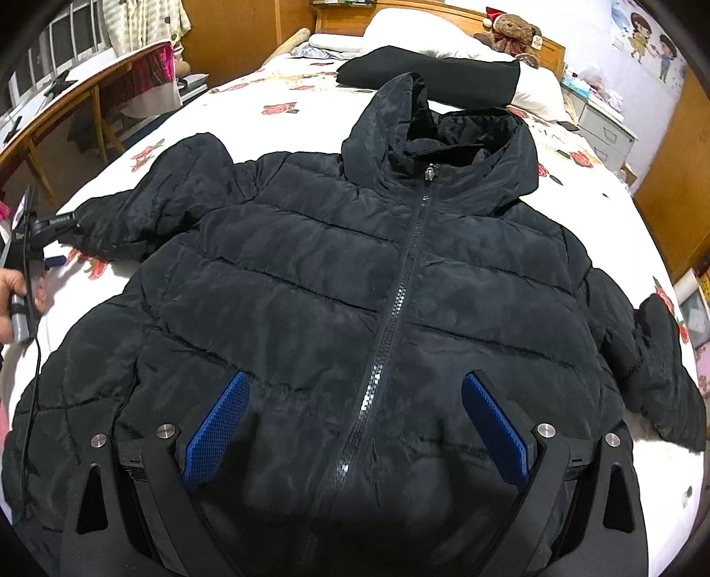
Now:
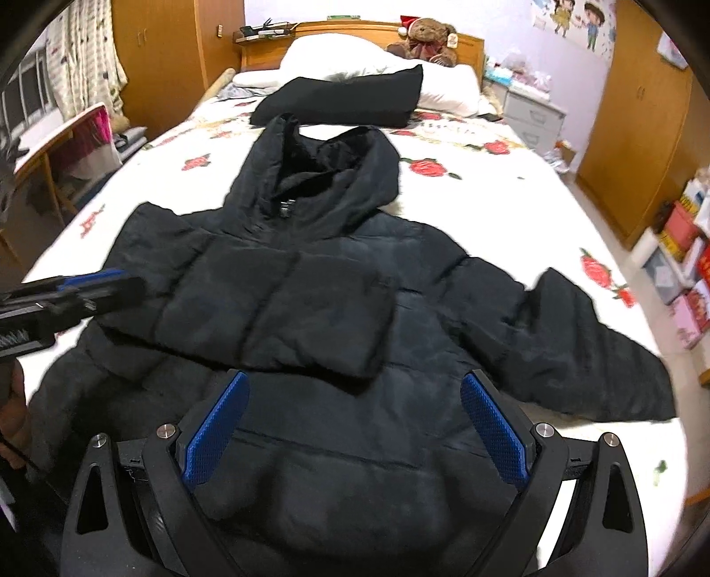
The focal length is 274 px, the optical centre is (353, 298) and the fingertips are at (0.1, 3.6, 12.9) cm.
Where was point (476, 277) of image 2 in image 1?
[606, 288]
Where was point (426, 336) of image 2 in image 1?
[583, 340]
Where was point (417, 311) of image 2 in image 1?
[575, 314]
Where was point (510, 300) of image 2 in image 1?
[630, 316]
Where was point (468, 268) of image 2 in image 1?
[597, 277]
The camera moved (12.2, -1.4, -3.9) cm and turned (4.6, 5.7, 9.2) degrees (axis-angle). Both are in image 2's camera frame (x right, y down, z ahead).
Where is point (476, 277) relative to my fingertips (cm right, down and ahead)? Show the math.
Match in image 1: (606, 288)
Lens distortion: too large to triangulate
Depth by eye ≈ 27.1 cm
Right of the camera ≈ 13.2 cm
Down from the camera ≈ -2.2 cm
From the fingertips = (right, down, depth) - fingertips = (13.2, -2.2, 27.1) - (0.1, 3.6, 12.9) = (13.1, -5.8, 14.2) cm
Between the fingers? no
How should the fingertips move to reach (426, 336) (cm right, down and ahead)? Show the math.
Match in image 1: (583, 340)
Lens distortion: too large to triangulate
Depth by eye ≈ 22.7 cm
Right of the camera ≈ 6.2 cm
Down from the camera ≈ 3.3 cm
From the fingertips = (right, down, depth) - fingertips = (6.2, 3.3, 22.7) - (0.1, 3.6, 12.9) = (6.1, -0.3, 9.8) cm
Between the fingers? no
